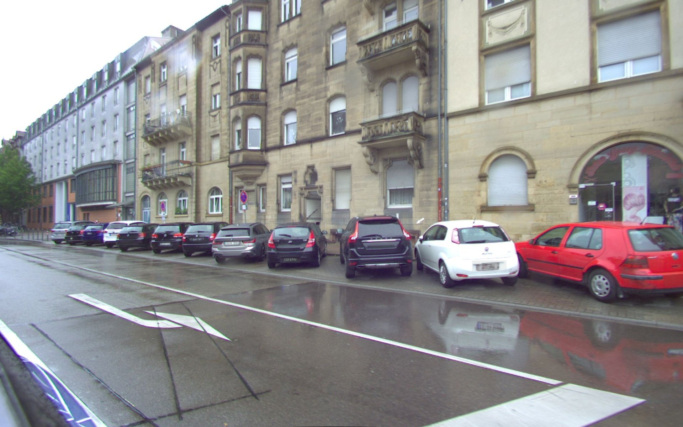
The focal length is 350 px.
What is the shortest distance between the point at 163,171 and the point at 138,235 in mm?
13182

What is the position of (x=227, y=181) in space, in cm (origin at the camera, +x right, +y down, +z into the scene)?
(-738, -204, 2407)

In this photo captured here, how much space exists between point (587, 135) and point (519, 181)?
2.44 metres

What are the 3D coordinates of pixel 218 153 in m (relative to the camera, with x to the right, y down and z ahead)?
(-8.28, -4.05, 25.01)

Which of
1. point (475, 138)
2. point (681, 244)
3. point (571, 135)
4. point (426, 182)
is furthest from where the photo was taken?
point (426, 182)

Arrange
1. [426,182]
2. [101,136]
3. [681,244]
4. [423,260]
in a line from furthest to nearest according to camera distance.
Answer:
[101,136]
[426,182]
[423,260]
[681,244]

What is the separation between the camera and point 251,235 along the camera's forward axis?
1301 cm

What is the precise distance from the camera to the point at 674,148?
11.0m

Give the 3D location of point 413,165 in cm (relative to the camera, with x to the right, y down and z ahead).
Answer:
(332, -194, 1524)

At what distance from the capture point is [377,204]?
16368 mm

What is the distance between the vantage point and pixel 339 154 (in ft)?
58.6

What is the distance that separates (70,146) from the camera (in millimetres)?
47351

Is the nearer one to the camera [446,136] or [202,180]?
[446,136]

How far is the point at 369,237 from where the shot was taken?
9.02 meters

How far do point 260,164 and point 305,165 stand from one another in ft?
11.6

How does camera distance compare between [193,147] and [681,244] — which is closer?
[681,244]

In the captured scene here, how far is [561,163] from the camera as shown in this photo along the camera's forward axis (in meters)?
11.8

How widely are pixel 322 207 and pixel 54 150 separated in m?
53.5

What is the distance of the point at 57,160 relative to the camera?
2012 inches

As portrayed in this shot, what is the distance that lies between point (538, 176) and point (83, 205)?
148 ft

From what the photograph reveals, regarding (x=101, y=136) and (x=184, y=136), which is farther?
(x=101, y=136)

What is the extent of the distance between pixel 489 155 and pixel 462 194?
171cm

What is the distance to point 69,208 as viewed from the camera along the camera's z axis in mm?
47448
